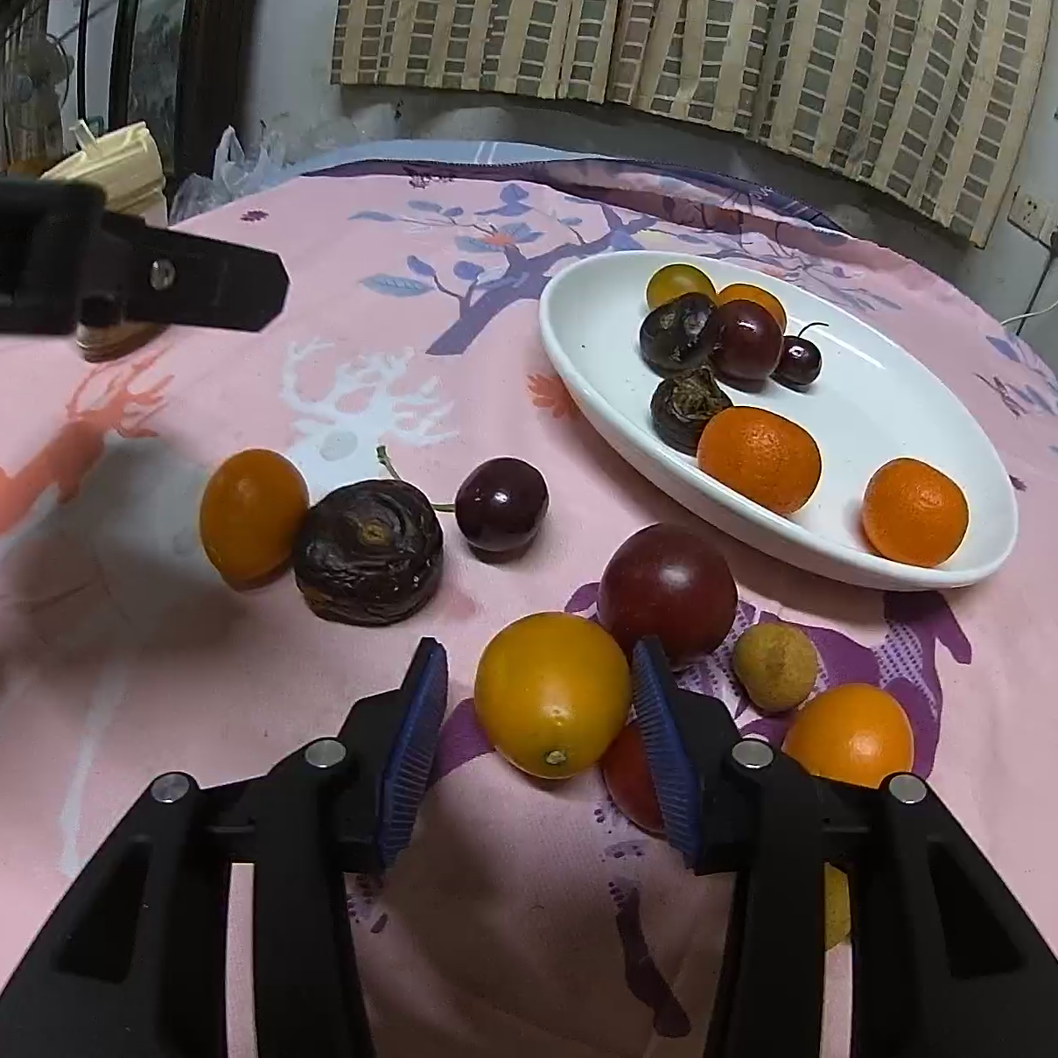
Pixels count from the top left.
Query: Tap the yellow tomato at (554, 676) on its side farthest from the orange at (914, 507). Does it scoot left or right as the camera sees it?
Result: right
Query: Suppose this photo were printed on window glass so it reads correctly from indoors. Seen from indoors, is the yellow tomato at (554, 676) to the left or right of the orange at (914, 507)?
Result: left
Query: Would the yellow tomato at (554, 676) need a longer hook than the orange at (914, 507) to pull it in to the camera?
Result: no
